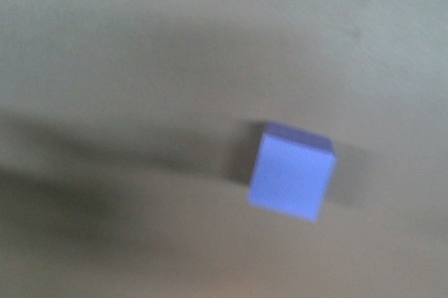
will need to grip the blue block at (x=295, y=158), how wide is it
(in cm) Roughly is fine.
6 cm.
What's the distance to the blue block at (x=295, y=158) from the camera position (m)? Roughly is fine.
0.31 m.
